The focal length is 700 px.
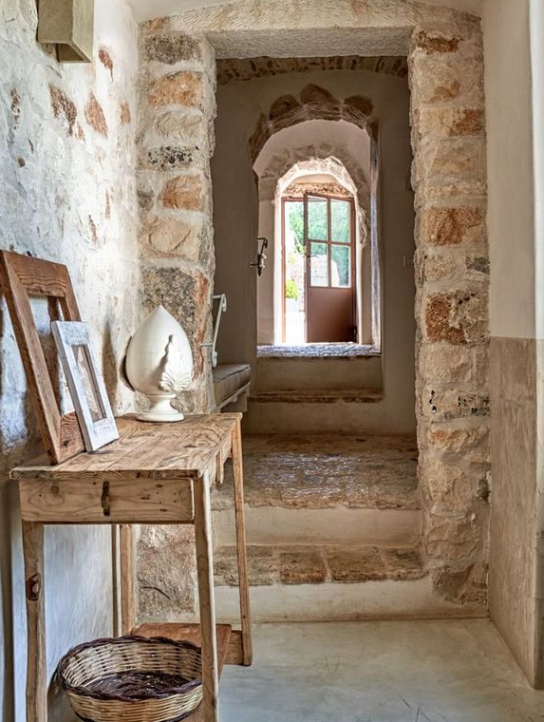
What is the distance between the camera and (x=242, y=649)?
2.21m

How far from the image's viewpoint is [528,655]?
205cm

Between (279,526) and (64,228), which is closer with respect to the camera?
(64,228)

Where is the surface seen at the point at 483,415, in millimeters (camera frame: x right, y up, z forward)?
(758, -195, 2497)

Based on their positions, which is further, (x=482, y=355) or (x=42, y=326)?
(x=482, y=355)

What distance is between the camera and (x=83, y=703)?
156 centimetres

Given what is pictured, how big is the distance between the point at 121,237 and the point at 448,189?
1159 millimetres

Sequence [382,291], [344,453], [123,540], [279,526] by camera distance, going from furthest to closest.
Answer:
[382,291], [344,453], [279,526], [123,540]

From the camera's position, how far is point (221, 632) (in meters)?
2.07

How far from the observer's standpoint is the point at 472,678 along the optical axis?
6.83 feet

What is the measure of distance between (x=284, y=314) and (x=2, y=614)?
238 inches

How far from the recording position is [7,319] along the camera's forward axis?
147cm

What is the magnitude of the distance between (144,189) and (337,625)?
1705 millimetres

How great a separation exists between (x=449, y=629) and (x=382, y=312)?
226 centimetres

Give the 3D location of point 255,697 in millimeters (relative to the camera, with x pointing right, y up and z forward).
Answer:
(-45, -953, 2011)

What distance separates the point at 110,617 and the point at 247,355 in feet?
8.66

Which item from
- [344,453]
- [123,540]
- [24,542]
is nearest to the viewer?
[24,542]

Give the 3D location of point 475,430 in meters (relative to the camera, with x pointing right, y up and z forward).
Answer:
(0.73, -0.25, 2.50)

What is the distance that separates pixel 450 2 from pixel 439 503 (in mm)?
1771

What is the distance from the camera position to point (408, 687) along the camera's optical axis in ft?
6.71

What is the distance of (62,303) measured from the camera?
68.1 inches

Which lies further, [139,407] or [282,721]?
[139,407]

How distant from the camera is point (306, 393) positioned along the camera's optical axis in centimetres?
456
